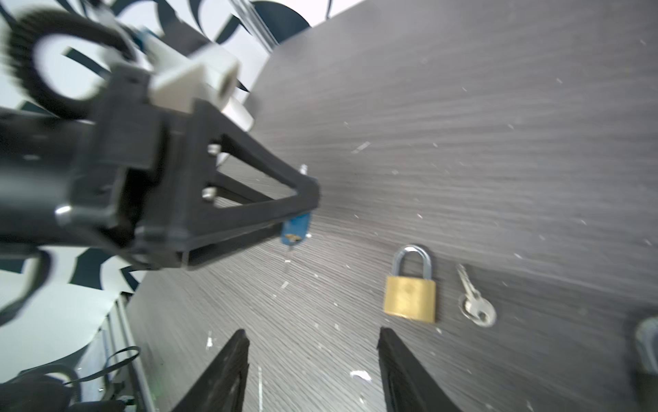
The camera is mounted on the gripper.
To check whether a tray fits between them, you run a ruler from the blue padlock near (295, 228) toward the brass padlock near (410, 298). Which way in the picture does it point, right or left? Right
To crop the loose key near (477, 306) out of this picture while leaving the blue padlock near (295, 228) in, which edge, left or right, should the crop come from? Right
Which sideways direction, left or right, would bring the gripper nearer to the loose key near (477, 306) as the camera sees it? Right
